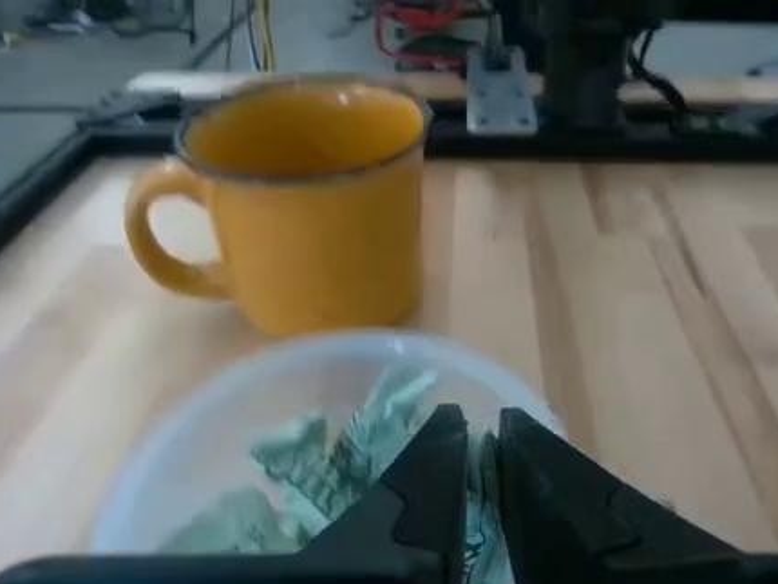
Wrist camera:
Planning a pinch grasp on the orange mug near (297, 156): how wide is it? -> Maybe 129 mm.
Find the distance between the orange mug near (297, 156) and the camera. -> Close to 300 mm.
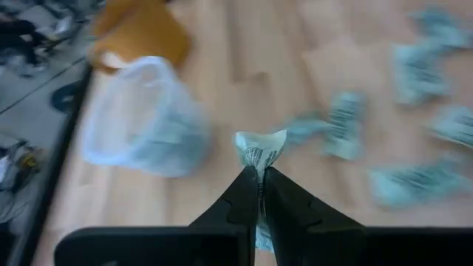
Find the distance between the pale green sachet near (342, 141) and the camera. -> Close to 182 mm.
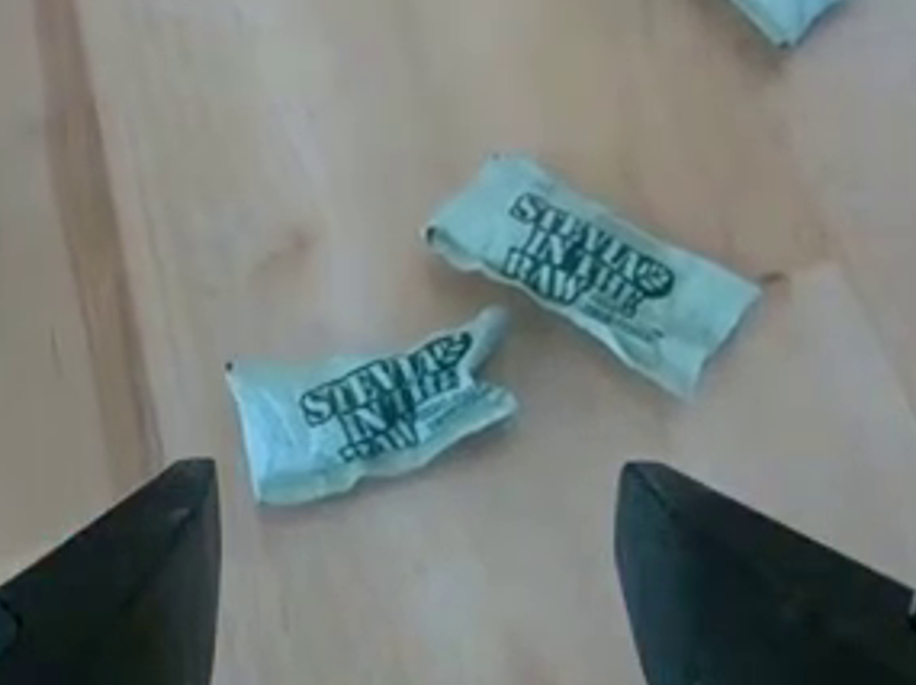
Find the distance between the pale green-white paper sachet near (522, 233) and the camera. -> Close to 192 mm.
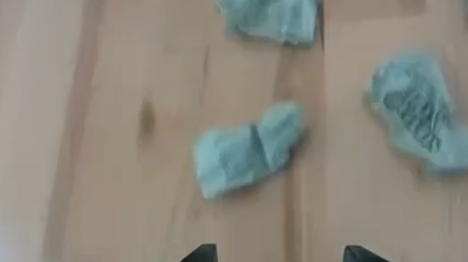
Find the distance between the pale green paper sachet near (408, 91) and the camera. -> Close to 161 mm.
